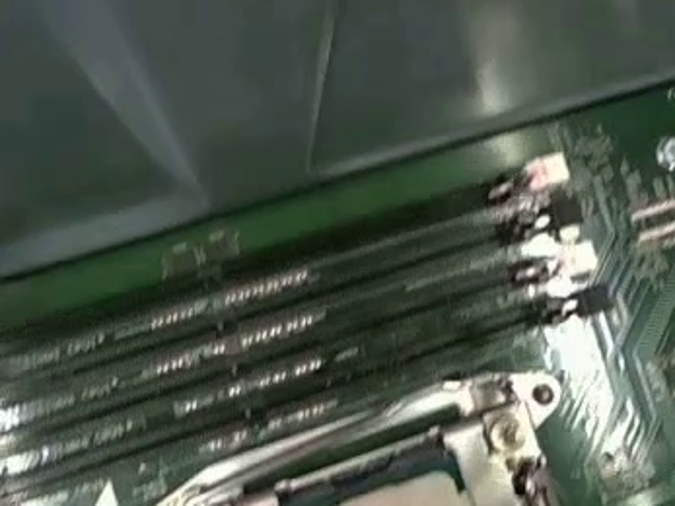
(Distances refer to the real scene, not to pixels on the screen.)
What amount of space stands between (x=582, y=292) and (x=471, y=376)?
32 mm

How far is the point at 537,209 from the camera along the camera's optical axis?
17.3 cm

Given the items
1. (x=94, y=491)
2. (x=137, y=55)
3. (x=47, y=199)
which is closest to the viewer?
(x=137, y=55)

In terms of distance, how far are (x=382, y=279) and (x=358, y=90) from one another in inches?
2.68

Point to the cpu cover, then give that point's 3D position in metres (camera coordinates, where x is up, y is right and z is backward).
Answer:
[500, 481], at (-0.052, 0.037, -0.173)

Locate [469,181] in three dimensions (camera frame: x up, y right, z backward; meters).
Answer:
(0.017, 0.032, -0.183)

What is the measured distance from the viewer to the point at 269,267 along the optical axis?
0.585ft

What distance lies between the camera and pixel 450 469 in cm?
17.2

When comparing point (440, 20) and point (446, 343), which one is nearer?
point (440, 20)

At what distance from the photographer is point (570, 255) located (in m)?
0.169

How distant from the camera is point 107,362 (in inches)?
6.83

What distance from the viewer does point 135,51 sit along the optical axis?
0.265 ft

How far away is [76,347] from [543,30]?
11.9 cm

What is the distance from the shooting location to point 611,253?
18.7 centimetres

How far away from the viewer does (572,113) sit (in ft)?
0.617

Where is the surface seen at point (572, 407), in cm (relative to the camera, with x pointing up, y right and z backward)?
(-3.7, 5.7, -18.2)

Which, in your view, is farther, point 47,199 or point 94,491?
point 94,491

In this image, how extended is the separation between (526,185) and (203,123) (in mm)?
87
